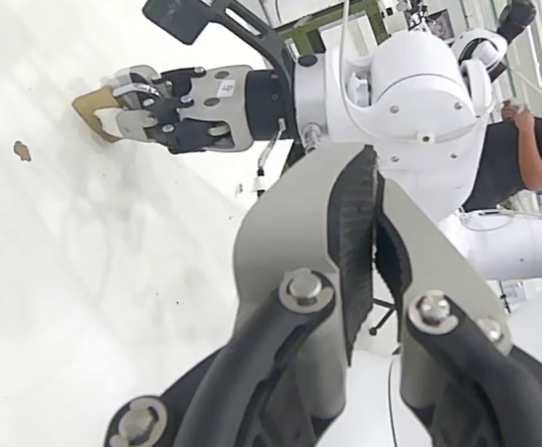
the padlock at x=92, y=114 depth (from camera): 41.0 cm.
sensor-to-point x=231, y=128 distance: 36.2 cm.
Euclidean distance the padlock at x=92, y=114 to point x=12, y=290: 15.7 cm.
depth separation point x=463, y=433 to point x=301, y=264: 2.0 cm.
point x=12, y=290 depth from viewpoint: 31.6 cm.
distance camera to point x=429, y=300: 8.6 cm.
